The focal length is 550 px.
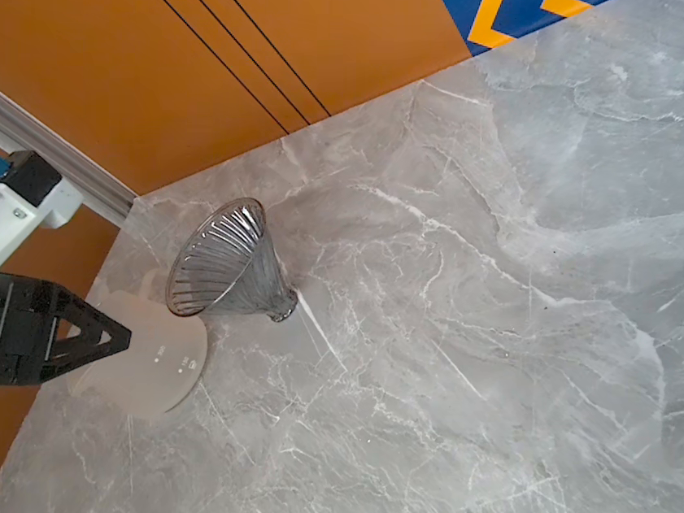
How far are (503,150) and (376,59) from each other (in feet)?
0.77

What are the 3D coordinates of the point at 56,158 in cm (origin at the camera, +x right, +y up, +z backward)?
(-39.2, 12.9, -89.4)

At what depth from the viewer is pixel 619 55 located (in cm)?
42.9

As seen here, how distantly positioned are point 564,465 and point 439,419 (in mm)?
93

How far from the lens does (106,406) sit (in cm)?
64.3

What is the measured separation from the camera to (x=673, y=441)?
0.844 feet

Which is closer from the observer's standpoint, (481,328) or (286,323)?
(481,328)

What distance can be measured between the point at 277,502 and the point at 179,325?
0.891 feet

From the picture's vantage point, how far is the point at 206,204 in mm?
761

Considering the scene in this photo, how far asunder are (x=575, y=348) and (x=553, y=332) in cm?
2.0

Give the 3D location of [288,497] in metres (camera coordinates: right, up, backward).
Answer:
(-0.035, -0.166, -0.411)

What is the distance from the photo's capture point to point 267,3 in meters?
0.62

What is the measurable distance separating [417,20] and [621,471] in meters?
0.47

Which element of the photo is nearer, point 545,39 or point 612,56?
point 612,56

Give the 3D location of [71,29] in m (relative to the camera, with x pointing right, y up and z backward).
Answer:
(-0.300, 0.245, -0.726)

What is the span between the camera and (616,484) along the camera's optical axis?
26.5cm

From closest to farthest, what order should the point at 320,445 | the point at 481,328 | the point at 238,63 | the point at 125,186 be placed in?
the point at 481,328, the point at 320,445, the point at 238,63, the point at 125,186

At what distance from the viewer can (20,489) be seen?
66.3 centimetres

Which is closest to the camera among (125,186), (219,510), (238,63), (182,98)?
(219,510)

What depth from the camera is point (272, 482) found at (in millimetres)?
430

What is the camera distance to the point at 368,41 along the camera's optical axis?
0.62 meters

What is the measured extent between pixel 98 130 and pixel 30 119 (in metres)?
0.09

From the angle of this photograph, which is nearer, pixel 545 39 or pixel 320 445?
pixel 320 445
